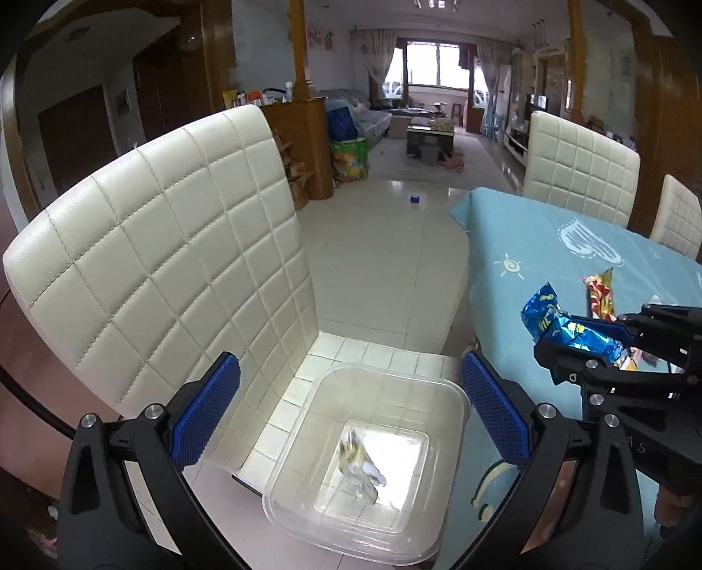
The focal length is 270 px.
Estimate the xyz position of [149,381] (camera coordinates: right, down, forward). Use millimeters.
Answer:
(-210, 104, 211)

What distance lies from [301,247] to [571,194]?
69.6 centimetres

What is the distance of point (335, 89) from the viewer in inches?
150.51

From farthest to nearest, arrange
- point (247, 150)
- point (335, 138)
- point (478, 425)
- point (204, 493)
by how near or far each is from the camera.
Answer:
point (335, 138) > point (204, 493) > point (247, 150) > point (478, 425)

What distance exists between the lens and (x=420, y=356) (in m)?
0.58

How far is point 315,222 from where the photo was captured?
195.4cm

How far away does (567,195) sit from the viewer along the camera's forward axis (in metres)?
0.52

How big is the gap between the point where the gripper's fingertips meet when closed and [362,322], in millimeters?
1134

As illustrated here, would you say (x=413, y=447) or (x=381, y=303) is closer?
(x=413, y=447)

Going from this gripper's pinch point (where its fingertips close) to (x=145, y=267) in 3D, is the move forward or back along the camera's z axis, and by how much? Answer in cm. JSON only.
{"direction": "forward", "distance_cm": 8.3}

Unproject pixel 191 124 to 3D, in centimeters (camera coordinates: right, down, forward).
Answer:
(-19.3, -19.1, 24.7)

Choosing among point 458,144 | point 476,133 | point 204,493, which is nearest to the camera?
point 204,493

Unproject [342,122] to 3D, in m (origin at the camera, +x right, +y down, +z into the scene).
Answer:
(-0.080, -1.535, 2.282)

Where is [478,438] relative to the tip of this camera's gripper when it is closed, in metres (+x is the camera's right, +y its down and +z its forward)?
(0.114, 0.104, 0.060)

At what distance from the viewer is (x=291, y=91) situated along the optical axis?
1.69 m

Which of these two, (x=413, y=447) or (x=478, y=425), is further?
(x=413, y=447)

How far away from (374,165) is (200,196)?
9.603 feet

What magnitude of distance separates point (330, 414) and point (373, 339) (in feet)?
2.50

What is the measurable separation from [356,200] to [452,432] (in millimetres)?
2037

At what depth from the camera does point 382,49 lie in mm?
3996

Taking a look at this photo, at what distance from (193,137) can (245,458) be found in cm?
52.7

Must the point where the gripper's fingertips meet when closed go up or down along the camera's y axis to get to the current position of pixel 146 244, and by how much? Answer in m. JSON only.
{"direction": "up", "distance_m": 0.072}

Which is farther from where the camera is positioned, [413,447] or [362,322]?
[362,322]

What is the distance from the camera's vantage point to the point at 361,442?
43.4 centimetres

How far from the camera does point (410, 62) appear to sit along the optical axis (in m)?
4.14

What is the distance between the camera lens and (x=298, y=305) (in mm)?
494

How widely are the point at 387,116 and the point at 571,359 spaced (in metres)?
4.63
